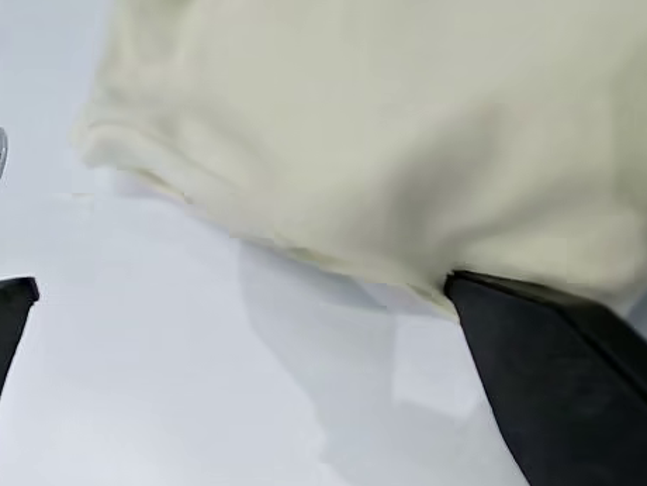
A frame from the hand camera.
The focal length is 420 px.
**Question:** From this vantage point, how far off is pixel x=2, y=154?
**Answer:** That's 11.2 in.

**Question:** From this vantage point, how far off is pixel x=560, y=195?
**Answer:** That's 3.2 in.

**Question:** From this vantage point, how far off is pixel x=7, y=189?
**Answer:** That's 10.6 in.

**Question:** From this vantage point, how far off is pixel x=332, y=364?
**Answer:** That's 5.4 in.

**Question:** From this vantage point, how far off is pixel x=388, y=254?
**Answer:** That's 3.8 in.

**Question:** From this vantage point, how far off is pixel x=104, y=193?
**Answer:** That's 8.6 in.

